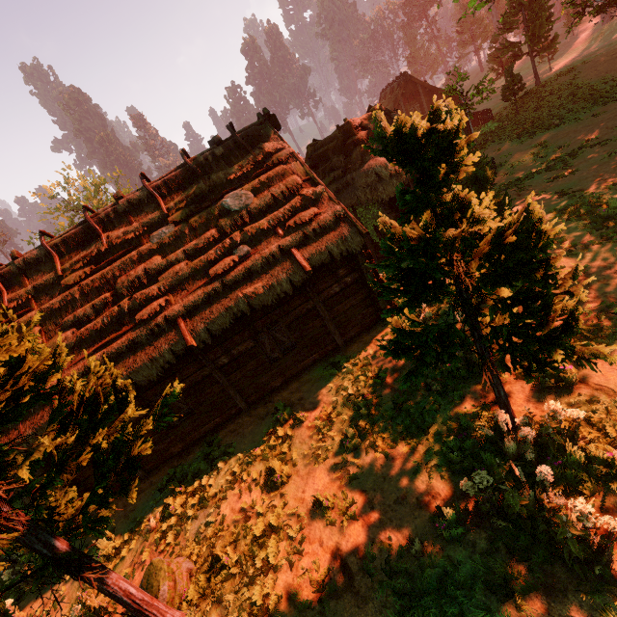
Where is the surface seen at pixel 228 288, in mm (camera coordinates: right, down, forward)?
(-2465, -605, 9445)

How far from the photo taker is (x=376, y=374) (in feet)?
29.9

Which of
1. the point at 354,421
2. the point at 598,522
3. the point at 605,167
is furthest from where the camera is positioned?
the point at 605,167

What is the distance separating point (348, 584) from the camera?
5.36 m

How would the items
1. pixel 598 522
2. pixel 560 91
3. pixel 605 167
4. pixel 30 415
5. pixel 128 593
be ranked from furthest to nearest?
pixel 560 91 > pixel 605 167 > pixel 30 415 > pixel 128 593 > pixel 598 522

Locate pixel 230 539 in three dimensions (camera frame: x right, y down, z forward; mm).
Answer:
(-1689, 5026, 6715)

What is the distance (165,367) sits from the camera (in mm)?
9141

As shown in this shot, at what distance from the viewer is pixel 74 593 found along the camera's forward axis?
26.3 ft

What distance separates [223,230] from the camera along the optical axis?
1023 cm

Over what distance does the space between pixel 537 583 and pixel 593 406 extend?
3300 millimetres

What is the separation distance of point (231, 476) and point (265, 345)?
3906 mm

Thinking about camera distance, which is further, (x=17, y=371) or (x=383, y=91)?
(x=383, y=91)

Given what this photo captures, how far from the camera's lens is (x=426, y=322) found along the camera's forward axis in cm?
970

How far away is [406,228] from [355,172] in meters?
9.90

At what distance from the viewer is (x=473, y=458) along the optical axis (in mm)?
6148

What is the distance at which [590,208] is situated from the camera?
11.1 meters

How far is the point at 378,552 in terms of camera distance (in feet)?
18.2

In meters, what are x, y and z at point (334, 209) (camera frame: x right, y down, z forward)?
(0.80, -3.11, 9.70)

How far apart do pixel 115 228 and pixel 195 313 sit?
187 inches

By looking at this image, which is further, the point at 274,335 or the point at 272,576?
the point at 274,335

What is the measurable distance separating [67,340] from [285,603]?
9032 millimetres

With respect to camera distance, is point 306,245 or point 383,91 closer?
point 306,245

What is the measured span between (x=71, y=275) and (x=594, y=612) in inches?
547
